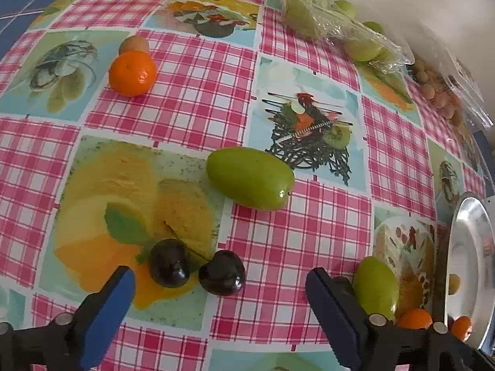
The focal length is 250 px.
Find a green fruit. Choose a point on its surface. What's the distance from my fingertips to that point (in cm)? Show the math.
Where the fingertips would meet: at (218, 263), depth: about 13.1 cm
Green fruit: at (251, 176), depth: about 13.9 cm
Forward = object depth - fingertip depth = 13.9 - 13.1 = 0.8 cm
Right of the fingertips: about 1.9 cm
Down from the fingertips: about -4.8 cm
Total distance = sqrt(forward^2 + right^2 + down^2) = sqrt(0.8^2 + 1.9^2 + (-4.8)^2) = 5.2 cm
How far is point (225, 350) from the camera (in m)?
0.14
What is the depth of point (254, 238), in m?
0.16
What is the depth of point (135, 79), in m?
0.15
